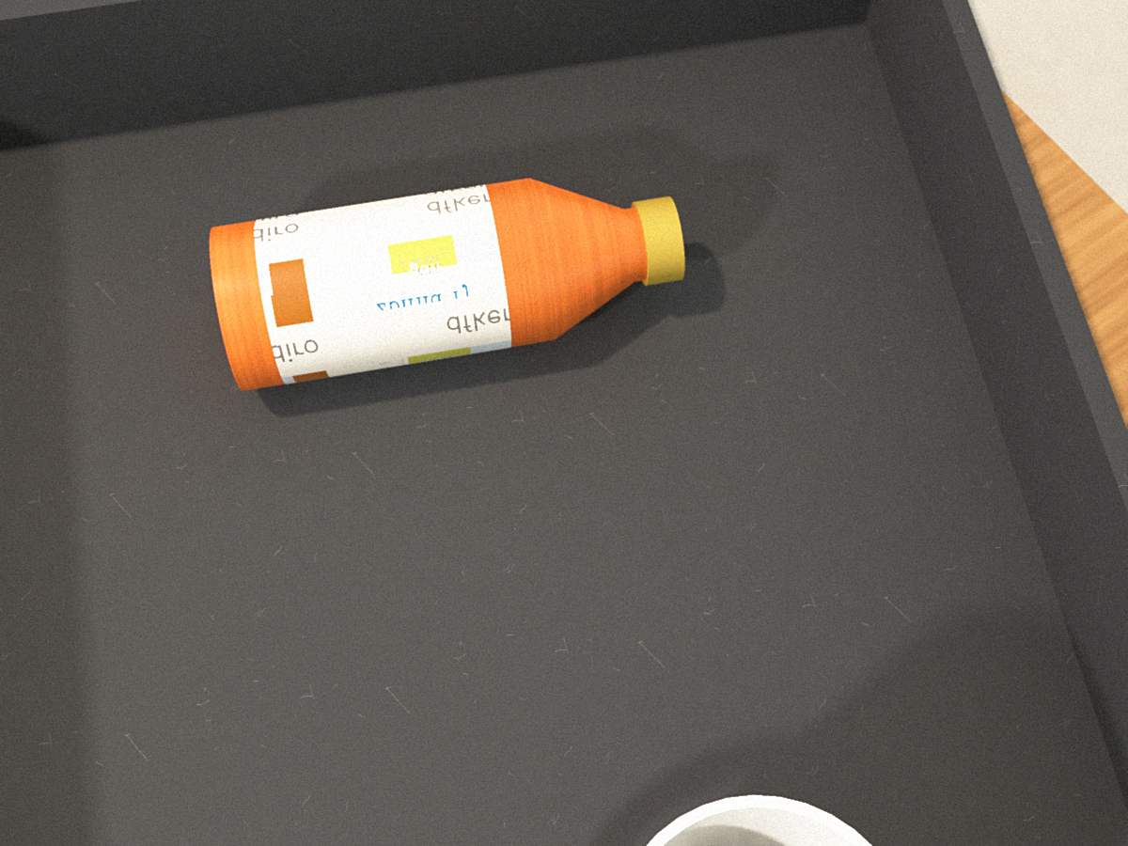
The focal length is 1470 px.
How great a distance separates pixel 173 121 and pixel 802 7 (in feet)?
0.827

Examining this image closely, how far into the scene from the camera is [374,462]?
0.520m

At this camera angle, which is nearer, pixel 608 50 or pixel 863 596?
pixel 863 596

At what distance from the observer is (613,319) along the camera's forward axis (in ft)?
1.784

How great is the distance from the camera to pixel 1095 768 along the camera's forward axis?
478 mm

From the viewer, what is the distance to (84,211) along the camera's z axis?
561mm

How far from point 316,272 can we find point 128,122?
0.139 meters

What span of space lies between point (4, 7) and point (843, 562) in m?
0.349

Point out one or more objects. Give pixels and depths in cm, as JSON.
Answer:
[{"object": "bottle", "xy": [428, 276], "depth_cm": 48.9}]

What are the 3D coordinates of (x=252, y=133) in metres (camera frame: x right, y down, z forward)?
(-0.122, -0.114, 0.576)

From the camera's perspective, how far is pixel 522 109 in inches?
22.88

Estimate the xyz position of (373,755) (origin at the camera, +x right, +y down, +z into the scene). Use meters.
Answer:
(-0.062, 0.108, 0.479)

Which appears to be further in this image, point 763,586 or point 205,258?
point 205,258

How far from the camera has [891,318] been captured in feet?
1.787

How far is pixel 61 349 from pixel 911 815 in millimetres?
339

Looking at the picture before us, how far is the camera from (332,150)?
22.55 inches

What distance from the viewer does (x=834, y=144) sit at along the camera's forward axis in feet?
1.888
